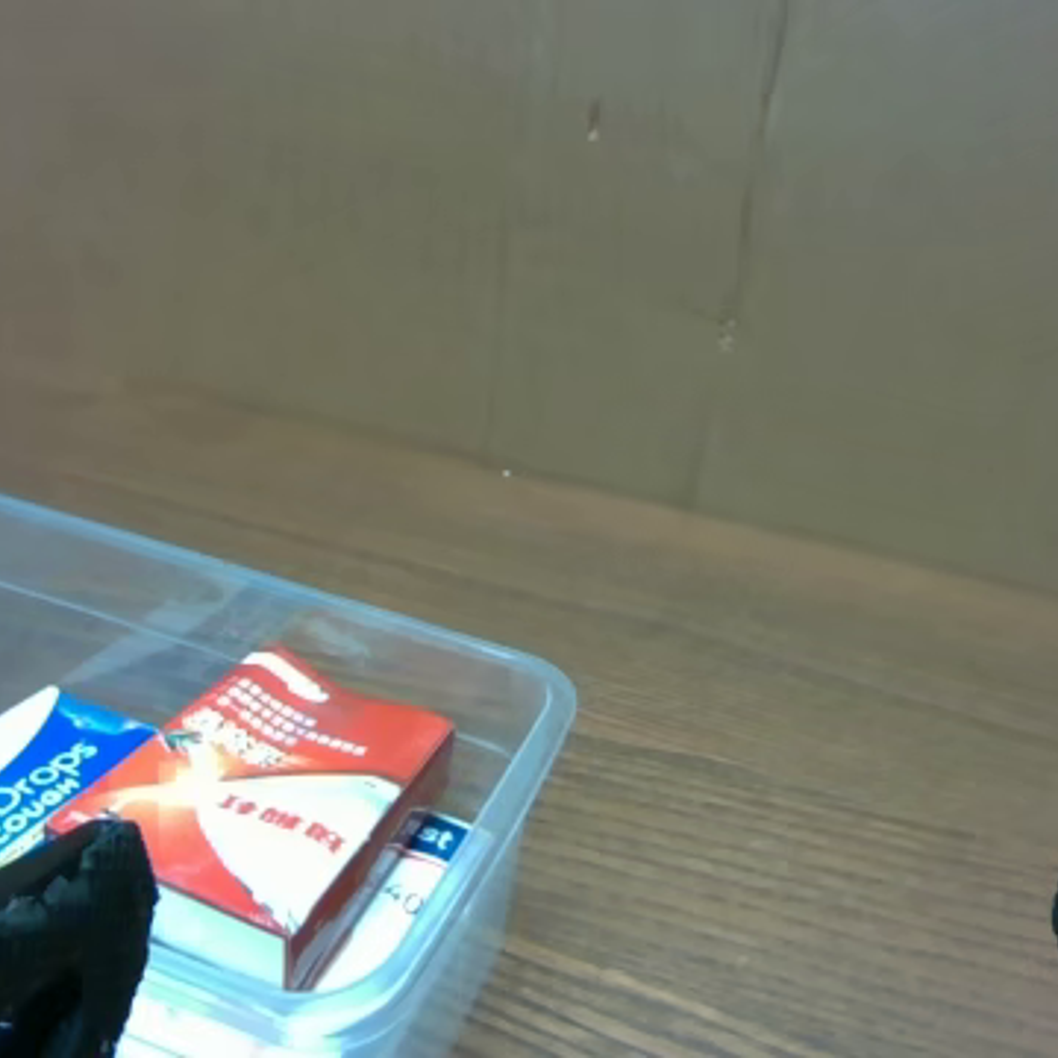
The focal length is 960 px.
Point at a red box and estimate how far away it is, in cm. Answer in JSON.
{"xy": [283, 783], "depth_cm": 25.8}
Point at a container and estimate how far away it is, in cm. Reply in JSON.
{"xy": [54, 601], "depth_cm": 33.7}
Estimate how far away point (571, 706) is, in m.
0.270
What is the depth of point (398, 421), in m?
0.688
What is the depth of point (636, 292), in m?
0.603
